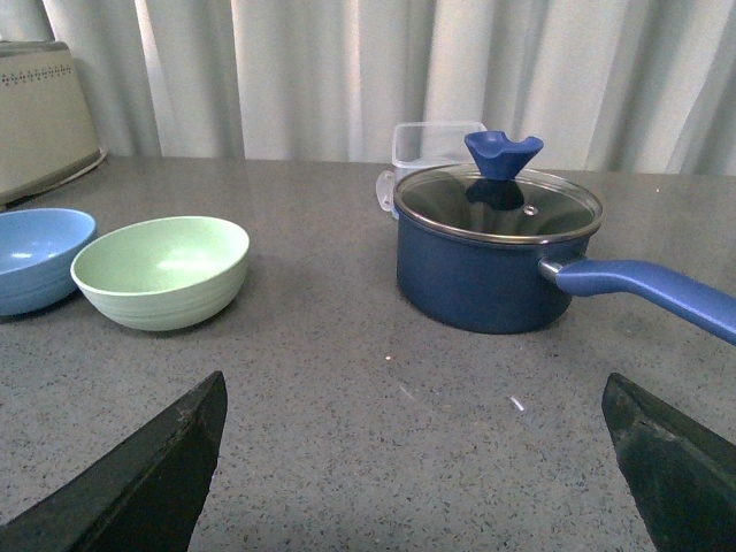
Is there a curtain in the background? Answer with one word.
Yes
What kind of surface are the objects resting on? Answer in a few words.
A grey speckled tabletop
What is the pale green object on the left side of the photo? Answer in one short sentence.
It is a bowl.
depth from camera for the spot at 166,439
Use centimeters. Answer in JSON.
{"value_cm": 7.6}
what is distance of the navy pot at 496,257 to the camera
Use centimeters. Answer in JSON.
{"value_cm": 32.6}
